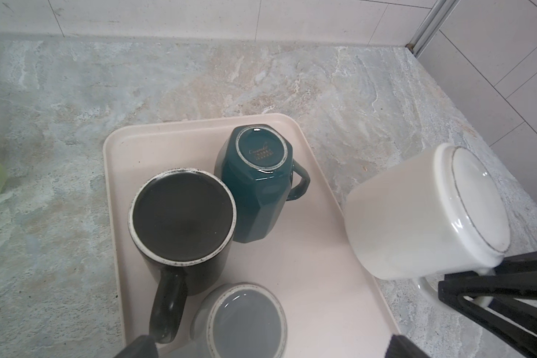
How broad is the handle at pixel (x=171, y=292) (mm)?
21
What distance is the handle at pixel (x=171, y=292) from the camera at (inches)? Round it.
7
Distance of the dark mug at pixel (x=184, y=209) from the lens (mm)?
188
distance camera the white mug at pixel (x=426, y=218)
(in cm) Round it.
18
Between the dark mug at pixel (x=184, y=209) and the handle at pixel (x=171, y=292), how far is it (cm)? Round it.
6
